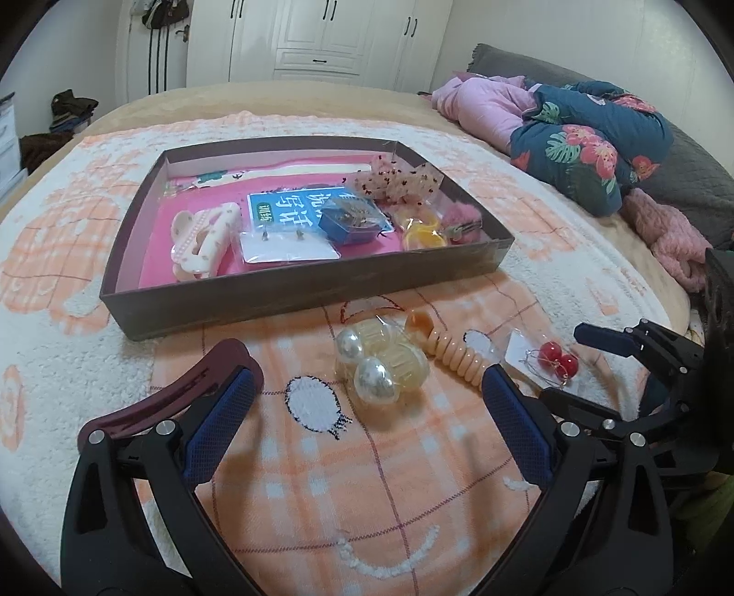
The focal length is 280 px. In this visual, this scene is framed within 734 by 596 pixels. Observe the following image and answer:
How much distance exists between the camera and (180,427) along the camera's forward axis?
0.208 ft

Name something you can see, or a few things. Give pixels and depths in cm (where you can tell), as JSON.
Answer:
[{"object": "orange spiral tie", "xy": [454, 355]}, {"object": "maroon hair clip", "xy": [184, 390], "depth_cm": 10.7}, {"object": "brown tray", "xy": [294, 294], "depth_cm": 15.6}]

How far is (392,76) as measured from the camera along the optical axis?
2.16 meters

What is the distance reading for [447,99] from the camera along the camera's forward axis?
90.8cm

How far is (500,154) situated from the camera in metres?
0.68

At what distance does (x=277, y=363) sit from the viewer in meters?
0.14

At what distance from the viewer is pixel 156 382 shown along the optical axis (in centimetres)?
11.2

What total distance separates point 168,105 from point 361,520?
1100mm

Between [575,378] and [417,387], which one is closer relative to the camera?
[417,387]

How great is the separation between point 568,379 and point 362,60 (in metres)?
2.85

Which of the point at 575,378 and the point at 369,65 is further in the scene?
the point at 369,65

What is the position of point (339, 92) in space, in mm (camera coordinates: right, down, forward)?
(-112, -831, 964)

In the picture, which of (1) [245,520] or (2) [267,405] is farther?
(2) [267,405]

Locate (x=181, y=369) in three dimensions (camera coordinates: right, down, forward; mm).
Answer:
(-98, 41, 122)

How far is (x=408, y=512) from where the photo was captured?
0.312ft

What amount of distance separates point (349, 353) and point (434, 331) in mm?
60

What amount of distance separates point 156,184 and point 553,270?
42.4cm

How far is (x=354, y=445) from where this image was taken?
0.382ft
